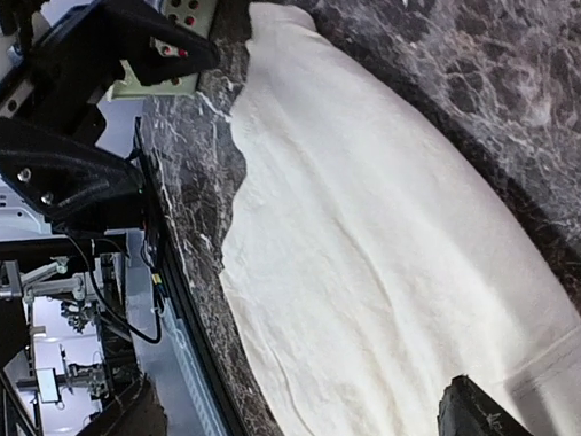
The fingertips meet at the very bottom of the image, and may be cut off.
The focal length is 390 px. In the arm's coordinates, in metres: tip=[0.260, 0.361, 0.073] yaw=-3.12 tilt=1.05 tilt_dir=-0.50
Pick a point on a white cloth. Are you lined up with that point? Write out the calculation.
White cloth: pixel (383, 278)
Going straight down, the gripper lands at: (426, 373)
Gap right in the picture ≈ -0.021 m
Gap up in the picture ≈ 0.031 m
Picture right, in the arm's axes = (cos(yaw), sin(yaw)) = (cos(-3.12), sin(-3.12)) = (-1.000, -0.022)
Picture up, in the arm's axes = (-sin(yaw), cos(yaw)) = (0.022, -1.000)
Move = gap right × picture right + gap up × picture up = -0.021 × (-1.000, -0.022) + 0.031 × (0.022, -1.000) = (0.022, -0.031) m
Goal = tip + move = (0.260, 0.361) + (0.022, -0.031) = (0.282, 0.330) m
Length of the move = √(0.022² + (-0.031)²) = 0.038 m
Lined up (within 0.02 m)? 0.038 ≥ 0.02, so no
